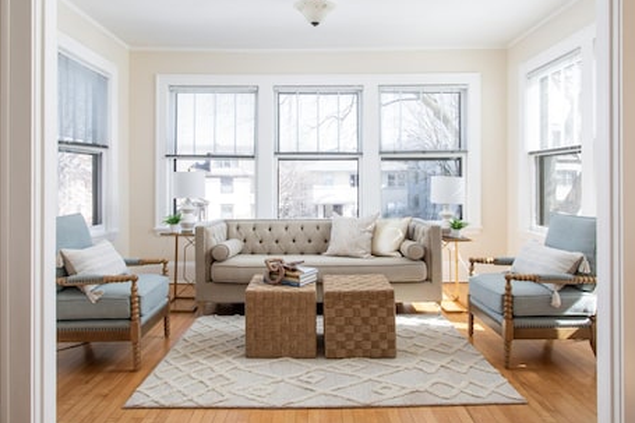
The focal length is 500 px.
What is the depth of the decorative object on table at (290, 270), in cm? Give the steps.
Edges: (264, 270), (317, 275)
Physical span ≈ 38.7 cm
Span in the image = sqrt((317 - 264)^2 + (275 - 270)^2) = 53 px
Distance from the camera = focal length * physical span / span in the image = 500 * 38.7 / 53 = 365.1 cm
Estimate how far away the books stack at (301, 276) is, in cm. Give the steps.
Edges: (284, 273), (317, 278)
Physical span ≈ 24.2 cm
Span in the image = sqrt((317 - 284)^2 + (278 - 273)^2) = 33 px
Distance from the camera = focal length * physical span / span in the image = 500 * 24.2 / 33 = 366.7 cm
